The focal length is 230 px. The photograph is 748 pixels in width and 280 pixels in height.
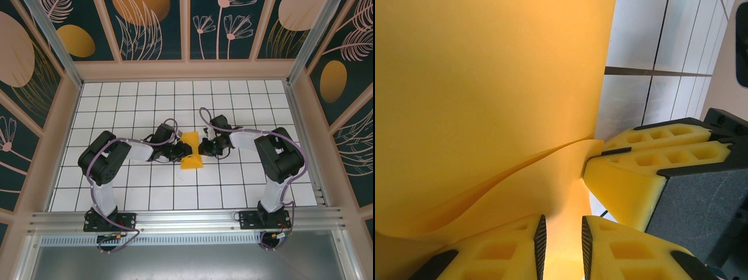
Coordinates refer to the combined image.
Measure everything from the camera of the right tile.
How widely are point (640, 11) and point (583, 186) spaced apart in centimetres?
10.2

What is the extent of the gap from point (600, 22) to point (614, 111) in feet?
0.170

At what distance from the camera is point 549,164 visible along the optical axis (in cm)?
9.4

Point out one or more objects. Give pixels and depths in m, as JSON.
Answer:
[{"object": "paper", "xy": [491, 87], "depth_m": 0.065}]

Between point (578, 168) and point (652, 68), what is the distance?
0.343ft

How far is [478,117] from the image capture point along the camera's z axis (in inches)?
2.53

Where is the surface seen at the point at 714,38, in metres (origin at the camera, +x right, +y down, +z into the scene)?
(0.244, -0.163, 0.361)

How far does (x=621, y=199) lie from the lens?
0.105 metres

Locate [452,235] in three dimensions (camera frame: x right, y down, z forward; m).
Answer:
(-0.032, 0.028, 0.067)

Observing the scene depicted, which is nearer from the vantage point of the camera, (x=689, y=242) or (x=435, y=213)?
(x=435, y=213)

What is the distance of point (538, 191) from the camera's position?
0.307 ft

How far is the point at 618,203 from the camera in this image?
0.350ft

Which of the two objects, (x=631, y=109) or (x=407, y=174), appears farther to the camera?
(x=631, y=109)

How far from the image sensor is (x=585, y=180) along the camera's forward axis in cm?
12.0

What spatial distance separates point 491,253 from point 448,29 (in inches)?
2.44

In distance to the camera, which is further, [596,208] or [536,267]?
[596,208]

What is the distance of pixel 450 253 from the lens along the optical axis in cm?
6.2

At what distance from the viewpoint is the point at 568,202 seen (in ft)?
0.376
